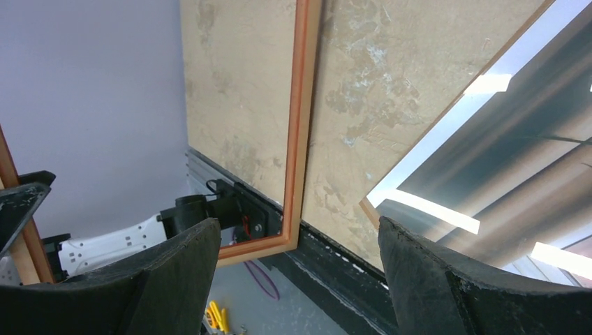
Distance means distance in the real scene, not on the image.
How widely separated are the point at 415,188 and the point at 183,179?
69.2cm

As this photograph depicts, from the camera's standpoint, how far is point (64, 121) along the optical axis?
2.059ft

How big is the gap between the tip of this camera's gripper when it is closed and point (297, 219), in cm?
31.9

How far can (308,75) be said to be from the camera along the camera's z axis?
1.241 ft

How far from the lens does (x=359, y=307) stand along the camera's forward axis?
40.3cm

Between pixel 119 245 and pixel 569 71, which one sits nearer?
pixel 569 71

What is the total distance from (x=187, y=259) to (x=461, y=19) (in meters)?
0.270

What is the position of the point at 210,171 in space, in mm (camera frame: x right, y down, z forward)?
(-215, -1, 713)

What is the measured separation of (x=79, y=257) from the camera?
1.650 feet

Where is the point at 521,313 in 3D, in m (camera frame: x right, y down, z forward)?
(0.038, 0.024, 0.051)

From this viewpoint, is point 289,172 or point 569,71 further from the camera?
point 289,172

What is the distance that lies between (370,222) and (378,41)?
0.200m

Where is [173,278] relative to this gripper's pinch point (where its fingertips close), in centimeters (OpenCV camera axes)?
(-3.8, 0.7, -5.5)

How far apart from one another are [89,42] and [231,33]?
325mm

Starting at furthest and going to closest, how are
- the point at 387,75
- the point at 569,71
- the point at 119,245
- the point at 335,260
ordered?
the point at 119,245
the point at 335,260
the point at 387,75
the point at 569,71

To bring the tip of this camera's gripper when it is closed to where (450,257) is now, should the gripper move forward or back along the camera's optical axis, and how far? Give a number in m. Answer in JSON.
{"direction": "back", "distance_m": 0.058}

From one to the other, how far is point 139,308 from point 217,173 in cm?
63.2

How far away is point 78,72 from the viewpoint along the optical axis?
61.8 cm

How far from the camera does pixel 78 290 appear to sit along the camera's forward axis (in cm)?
5.5

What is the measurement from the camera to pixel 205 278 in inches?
4.88

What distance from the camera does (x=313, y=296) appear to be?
47.8 centimetres

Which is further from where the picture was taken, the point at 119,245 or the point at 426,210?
the point at 119,245

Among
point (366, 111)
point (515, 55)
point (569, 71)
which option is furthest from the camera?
point (366, 111)

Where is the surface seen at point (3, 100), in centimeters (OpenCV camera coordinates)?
(-55.8, -13.3, 56.2)

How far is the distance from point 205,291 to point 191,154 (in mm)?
722

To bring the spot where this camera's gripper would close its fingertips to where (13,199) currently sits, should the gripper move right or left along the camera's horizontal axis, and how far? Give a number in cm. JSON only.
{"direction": "left", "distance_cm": 27.0}

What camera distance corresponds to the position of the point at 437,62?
26.6 centimetres
